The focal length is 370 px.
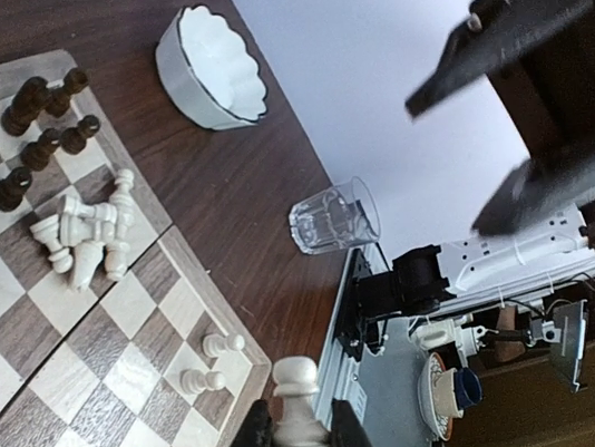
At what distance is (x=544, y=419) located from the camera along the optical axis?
75.27 inches

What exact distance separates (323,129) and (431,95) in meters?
0.556

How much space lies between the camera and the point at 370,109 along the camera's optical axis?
1.958ft

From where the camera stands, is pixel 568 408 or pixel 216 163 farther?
pixel 568 408

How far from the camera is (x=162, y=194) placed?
0.921 feet

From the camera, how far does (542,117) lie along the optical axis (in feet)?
0.417

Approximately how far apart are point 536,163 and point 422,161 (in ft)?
1.698

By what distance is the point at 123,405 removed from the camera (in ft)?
0.551

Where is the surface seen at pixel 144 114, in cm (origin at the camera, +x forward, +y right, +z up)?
(28.6, -12.7, 9.1)

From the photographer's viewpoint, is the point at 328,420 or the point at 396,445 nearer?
the point at 328,420

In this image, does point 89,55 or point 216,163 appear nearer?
point 89,55

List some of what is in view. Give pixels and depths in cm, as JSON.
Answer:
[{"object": "white pawn", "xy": [295, 396], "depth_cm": 8.8}]

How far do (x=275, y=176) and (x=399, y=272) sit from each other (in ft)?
0.687

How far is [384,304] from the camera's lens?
511 millimetres

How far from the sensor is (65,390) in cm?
14.3

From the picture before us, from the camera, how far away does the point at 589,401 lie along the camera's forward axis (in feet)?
5.802

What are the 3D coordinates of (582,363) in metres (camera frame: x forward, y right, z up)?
(0.567, 0.569, -0.281)

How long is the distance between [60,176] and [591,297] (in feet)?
2.714
